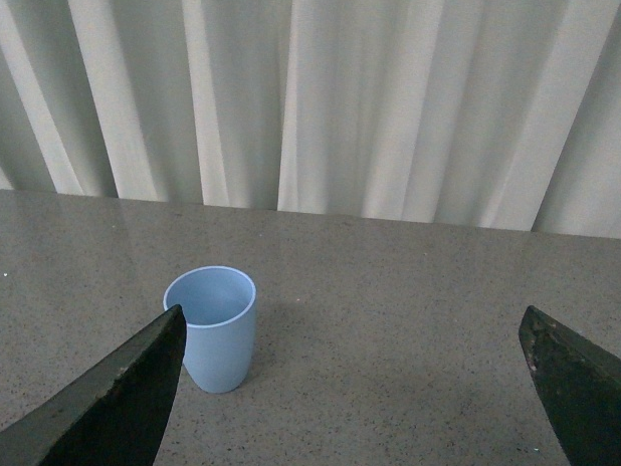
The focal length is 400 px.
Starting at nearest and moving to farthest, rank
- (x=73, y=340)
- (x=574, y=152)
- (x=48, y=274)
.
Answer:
(x=73, y=340) → (x=48, y=274) → (x=574, y=152)

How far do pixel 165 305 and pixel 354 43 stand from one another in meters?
0.415

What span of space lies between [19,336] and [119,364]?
1.486 ft

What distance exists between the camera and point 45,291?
1.610 ft

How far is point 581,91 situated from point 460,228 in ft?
0.814

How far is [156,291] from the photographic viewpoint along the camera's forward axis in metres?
0.495

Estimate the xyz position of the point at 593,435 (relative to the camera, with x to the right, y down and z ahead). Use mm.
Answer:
(54, 39, 76)

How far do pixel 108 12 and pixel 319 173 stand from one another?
353 mm

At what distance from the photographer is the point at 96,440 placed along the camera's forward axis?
0.212 feet

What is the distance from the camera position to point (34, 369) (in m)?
0.389

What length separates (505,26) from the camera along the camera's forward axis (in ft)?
1.654

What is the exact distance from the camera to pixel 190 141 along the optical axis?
64.3 centimetres

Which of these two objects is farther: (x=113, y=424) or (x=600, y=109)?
(x=600, y=109)

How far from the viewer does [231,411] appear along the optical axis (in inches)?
13.99

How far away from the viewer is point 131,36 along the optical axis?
0.546 meters

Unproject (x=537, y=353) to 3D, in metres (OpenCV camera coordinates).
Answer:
(0.052, 0.028, 0.092)

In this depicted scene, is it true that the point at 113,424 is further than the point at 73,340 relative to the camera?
No

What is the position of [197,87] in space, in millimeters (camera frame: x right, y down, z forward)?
(-158, -204, 562)

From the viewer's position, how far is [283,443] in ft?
1.083

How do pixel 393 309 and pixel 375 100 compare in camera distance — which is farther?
pixel 375 100

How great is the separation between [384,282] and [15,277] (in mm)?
477

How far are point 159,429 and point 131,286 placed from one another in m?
0.458

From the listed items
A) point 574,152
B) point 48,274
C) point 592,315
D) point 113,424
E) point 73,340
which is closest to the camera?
point 113,424
